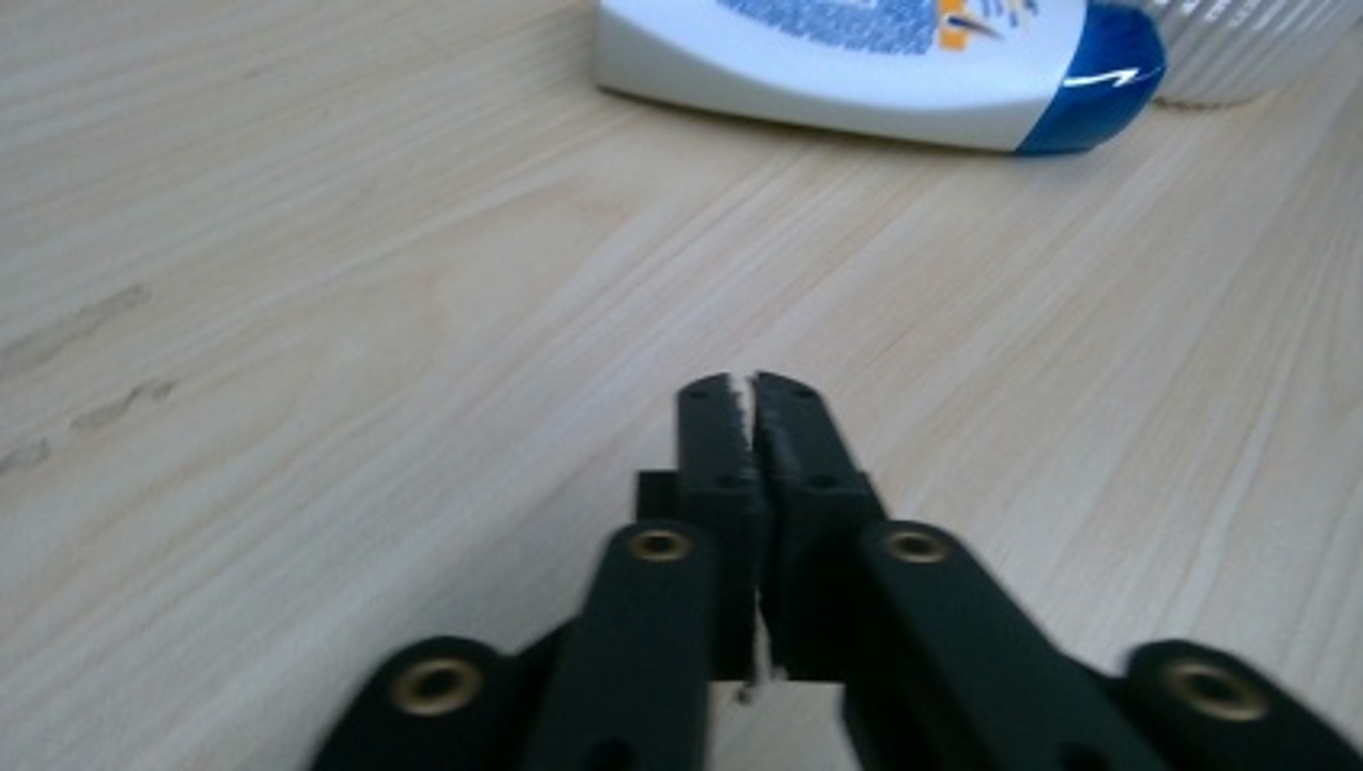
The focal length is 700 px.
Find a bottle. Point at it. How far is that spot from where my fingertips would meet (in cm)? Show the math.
Where the fingertips would meet: at (741, 432), depth ~ 11.4 cm
Bottle: at (875, 56), depth ~ 19.2 cm
Ahead = object depth - fingertip depth = 19.2 - 11.4 = 7.8 cm
Right of the fingertips ~ 4.4 cm
Down from the fingertips ~ -9.9 cm
Straight-line distance = sqrt(ahead**2 + right**2 + down**2) = sqrt(7.8**2 + 4.4**2 + (-9.9)**2) = 13.3 cm
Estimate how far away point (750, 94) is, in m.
0.195
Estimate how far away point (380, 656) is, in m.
0.123
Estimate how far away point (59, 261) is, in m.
0.157
